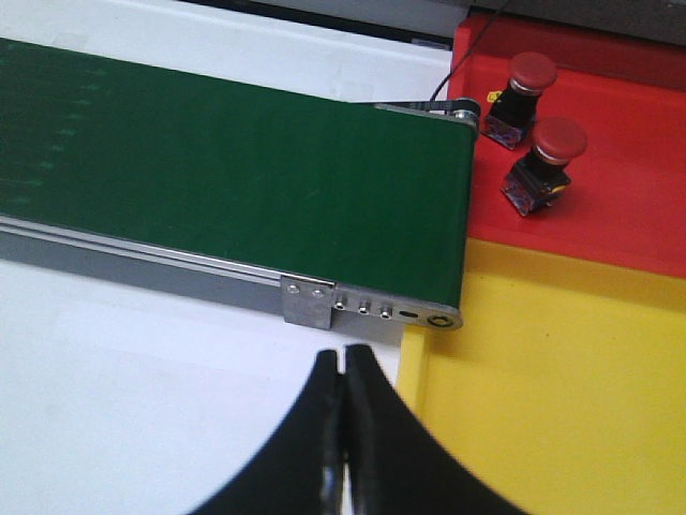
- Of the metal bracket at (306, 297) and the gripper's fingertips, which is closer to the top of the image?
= the metal bracket at (306, 297)
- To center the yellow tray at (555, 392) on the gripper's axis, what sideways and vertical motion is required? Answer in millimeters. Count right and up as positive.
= 143, -149
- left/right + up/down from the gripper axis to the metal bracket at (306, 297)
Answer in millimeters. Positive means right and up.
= -26, -78
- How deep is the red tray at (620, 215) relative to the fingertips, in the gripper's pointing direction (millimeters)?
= 325
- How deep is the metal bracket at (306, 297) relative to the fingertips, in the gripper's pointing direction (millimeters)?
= 204
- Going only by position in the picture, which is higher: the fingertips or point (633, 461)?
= the fingertips
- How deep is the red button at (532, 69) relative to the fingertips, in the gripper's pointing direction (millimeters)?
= 338
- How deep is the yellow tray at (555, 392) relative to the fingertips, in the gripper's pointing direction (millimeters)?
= 207
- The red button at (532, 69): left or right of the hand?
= right
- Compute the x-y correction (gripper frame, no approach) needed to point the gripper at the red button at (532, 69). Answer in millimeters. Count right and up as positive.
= 144, 54
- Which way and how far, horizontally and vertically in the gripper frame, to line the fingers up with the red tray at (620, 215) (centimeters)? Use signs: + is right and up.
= 22.7, -6.0
